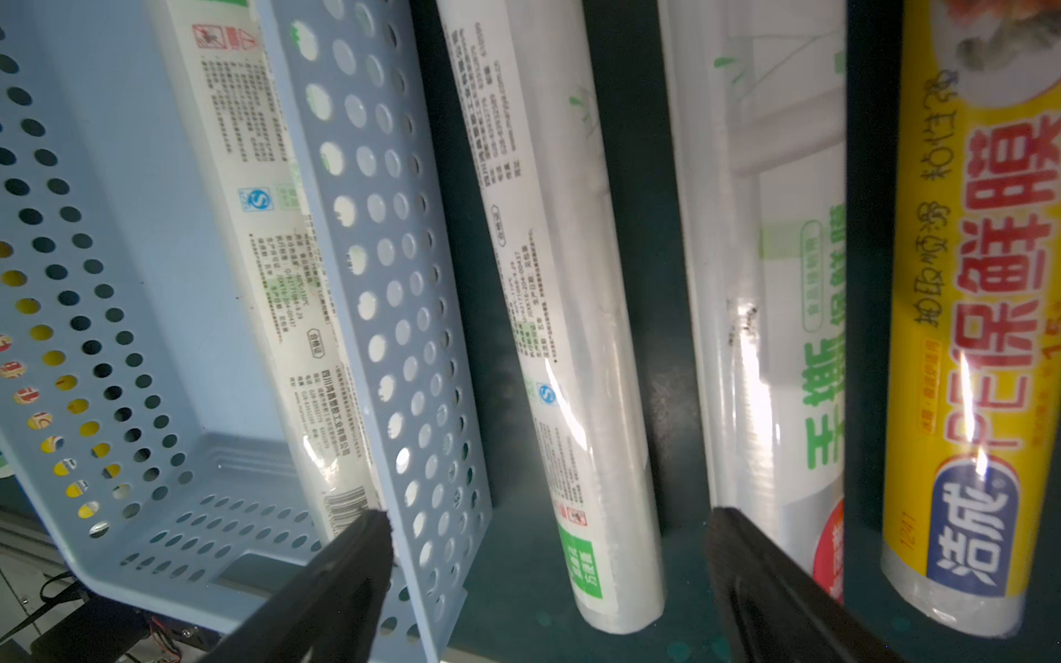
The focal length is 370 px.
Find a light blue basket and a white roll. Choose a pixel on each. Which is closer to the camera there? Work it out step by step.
Light blue basket: pixel (185, 491), depth: about 26.9 cm
White roll: pixel (517, 42), depth: about 11.5 cm
Comparison: 11.5 < 26.9
Answer: white roll
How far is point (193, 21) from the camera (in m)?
0.14
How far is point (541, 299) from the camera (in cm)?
13.5
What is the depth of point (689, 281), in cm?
13.6
